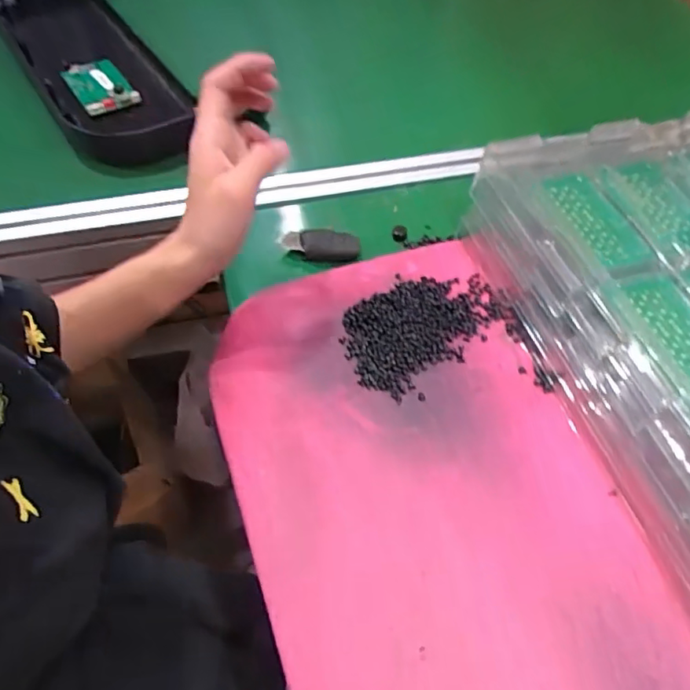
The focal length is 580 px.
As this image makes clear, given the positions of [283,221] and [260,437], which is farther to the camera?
[283,221]

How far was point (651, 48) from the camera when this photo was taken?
1.177 m

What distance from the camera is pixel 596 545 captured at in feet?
1.237

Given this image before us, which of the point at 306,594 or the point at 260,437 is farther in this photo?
the point at 260,437

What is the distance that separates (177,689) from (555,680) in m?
0.282

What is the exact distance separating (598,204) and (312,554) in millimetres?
352

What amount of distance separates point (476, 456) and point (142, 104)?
56.9cm

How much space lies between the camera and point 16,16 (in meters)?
0.840

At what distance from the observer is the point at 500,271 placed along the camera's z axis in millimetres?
524

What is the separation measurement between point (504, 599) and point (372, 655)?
0.289ft

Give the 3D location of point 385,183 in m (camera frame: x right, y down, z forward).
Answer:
(0.043, -0.171, 0.613)

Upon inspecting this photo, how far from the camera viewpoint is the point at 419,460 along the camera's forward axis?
41.3 cm

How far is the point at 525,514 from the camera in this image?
0.388 metres

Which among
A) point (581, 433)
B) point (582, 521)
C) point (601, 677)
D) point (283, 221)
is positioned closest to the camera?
point (601, 677)

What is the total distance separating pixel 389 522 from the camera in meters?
0.383

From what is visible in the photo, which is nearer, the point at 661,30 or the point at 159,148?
the point at 159,148

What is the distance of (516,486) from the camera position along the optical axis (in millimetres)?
401

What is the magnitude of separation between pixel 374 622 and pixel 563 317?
253 millimetres

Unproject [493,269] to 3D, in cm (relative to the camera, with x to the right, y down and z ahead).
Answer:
(13.4, -6.8, 52.2)

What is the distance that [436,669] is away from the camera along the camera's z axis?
33.5cm

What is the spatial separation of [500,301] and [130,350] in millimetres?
946

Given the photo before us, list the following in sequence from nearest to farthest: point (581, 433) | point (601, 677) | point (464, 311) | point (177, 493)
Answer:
point (601, 677) < point (581, 433) < point (464, 311) < point (177, 493)

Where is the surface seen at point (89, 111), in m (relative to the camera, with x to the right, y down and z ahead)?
(-0.306, -0.279, 0.691)
